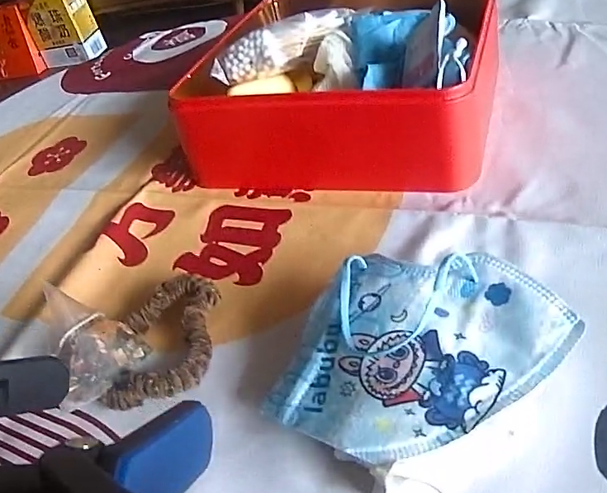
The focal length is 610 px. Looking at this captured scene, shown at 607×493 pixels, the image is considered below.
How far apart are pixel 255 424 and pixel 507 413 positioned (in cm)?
9.7

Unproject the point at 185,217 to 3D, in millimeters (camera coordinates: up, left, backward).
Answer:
(17, 69, -353)

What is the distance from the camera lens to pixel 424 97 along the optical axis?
287mm

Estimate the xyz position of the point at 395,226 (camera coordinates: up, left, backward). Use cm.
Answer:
(1.0, -4.5, -29.9)

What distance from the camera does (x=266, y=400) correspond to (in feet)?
0.760

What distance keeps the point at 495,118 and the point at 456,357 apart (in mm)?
214

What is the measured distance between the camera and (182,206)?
360 mm

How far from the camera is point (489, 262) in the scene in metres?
0.228

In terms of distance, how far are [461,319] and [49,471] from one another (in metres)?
0.164

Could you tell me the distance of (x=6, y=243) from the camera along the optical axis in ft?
1.272

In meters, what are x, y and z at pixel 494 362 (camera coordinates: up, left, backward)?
(-0.039, -0.064, -0.198)

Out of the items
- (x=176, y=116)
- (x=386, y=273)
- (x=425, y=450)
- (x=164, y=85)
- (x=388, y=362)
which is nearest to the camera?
(x=425, y=450)

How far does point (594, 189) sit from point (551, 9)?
0.272m

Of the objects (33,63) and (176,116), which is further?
(33,63)

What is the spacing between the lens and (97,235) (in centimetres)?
36.6

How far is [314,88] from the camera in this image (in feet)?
1.168

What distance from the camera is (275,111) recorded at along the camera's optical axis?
320 mm

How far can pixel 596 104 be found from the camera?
1.174 ft

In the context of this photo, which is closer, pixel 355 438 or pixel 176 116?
pixel 355 438

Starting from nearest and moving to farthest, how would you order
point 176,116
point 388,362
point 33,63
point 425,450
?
1. point 425,450
2. point 388,362
3. point 176,116
4. point 33,63

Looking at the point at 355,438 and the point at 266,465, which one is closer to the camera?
the point at 355,438

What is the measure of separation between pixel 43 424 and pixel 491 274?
8.16 inches

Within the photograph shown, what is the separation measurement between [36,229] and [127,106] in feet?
0.525
